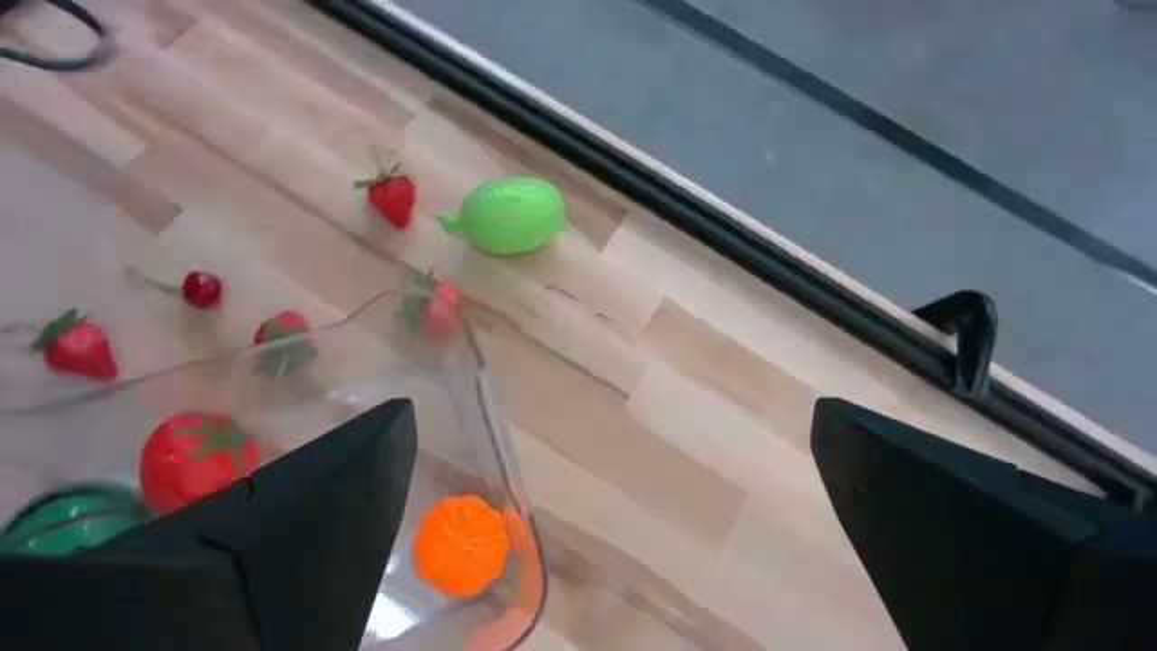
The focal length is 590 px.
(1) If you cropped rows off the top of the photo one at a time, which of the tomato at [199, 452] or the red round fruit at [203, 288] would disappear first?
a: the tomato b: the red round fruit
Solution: b
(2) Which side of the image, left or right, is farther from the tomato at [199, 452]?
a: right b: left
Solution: a
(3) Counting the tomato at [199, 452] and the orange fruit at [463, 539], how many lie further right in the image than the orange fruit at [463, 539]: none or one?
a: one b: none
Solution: b
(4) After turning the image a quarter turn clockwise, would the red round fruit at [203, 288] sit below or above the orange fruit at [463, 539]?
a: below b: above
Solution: b
